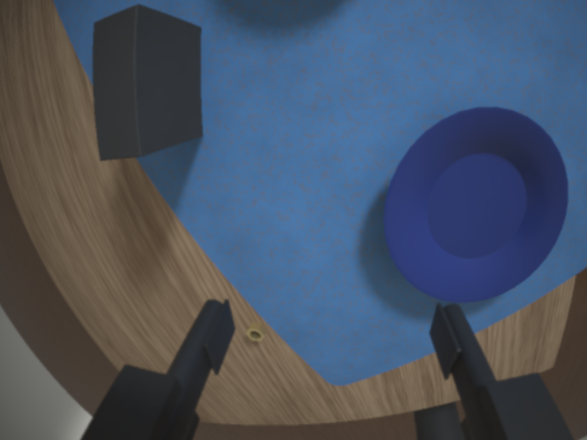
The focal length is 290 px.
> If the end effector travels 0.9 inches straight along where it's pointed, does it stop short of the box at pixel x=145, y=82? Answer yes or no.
Yes.
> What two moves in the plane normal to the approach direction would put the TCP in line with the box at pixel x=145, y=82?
Approximately 3.7 inches to the left and 3.9 inches up.
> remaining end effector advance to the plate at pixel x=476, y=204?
Approx. 3.8 inches.
